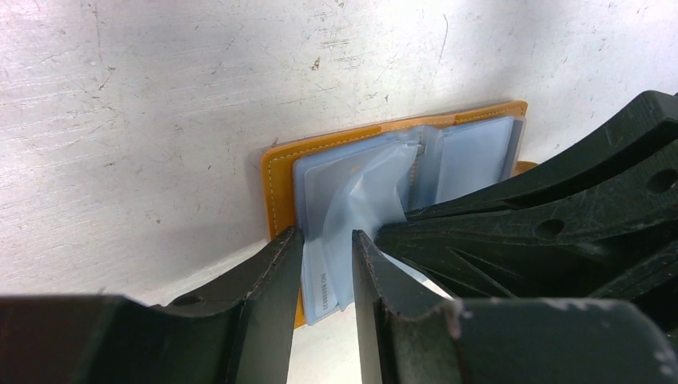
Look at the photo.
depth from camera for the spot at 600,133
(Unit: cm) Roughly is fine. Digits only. 13
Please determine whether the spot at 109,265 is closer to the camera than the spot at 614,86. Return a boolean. true
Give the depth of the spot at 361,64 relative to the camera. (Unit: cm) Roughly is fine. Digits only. 14
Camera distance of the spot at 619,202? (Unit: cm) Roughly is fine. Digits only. 10
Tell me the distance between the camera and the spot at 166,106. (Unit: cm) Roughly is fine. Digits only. 11
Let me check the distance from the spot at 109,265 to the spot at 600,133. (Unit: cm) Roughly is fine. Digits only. 19
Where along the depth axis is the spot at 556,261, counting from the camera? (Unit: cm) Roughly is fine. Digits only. 13
